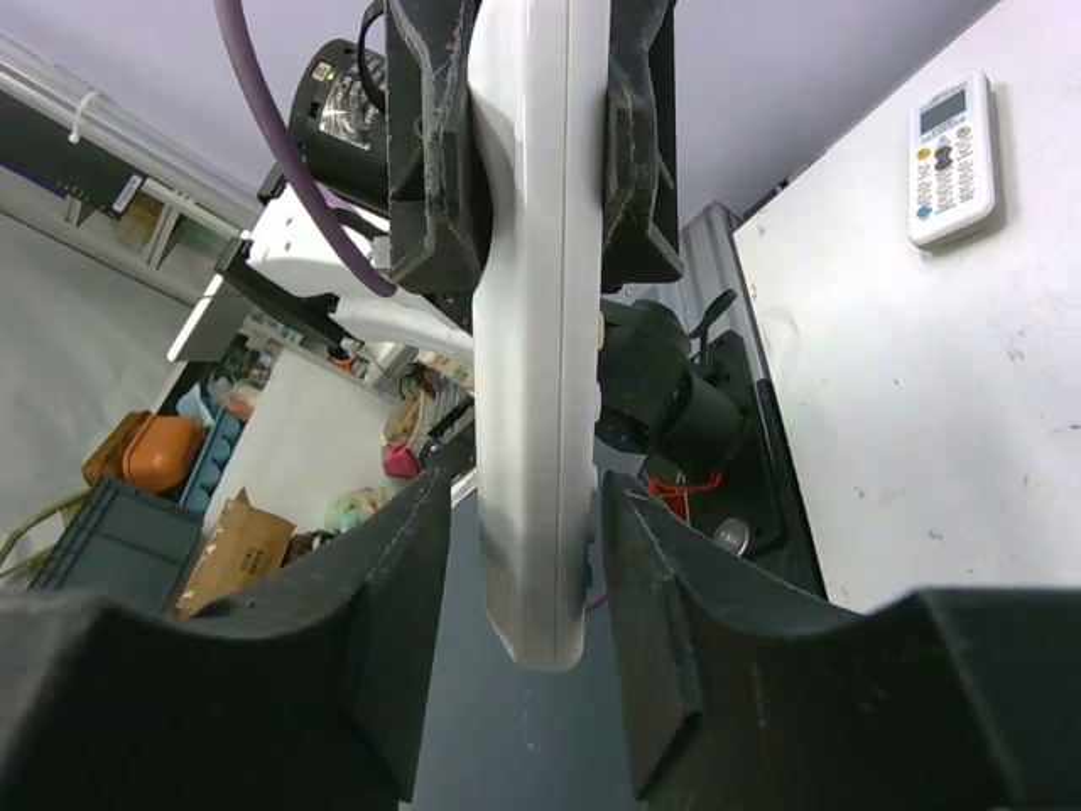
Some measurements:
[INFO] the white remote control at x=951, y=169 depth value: 41 cm
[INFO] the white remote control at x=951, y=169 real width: 5 cm
